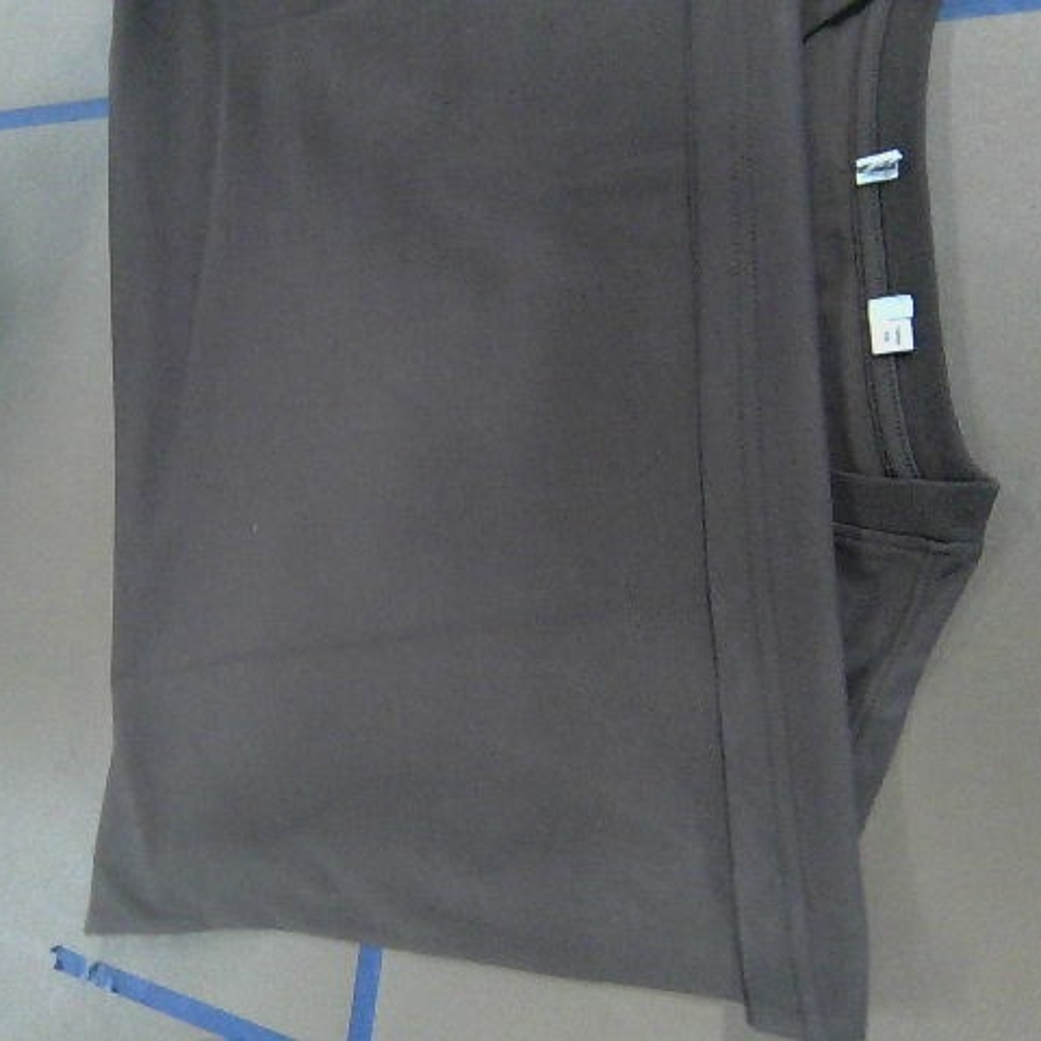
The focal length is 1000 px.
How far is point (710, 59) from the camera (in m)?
0.35
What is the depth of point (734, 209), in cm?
34.4
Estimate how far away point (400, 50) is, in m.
0.41
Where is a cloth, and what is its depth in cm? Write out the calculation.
Location: (545, 536)
Edges: (116, 499), (986, 523)
Apparent size = √((986 − 116)² + (523 − 499)²) = 870 px
True size ≈ 34.7 cm
Distance from the camera = focal length × true size ÷ apparent size = 1000 × 34.7 ÷ 870 = 39.9 cm
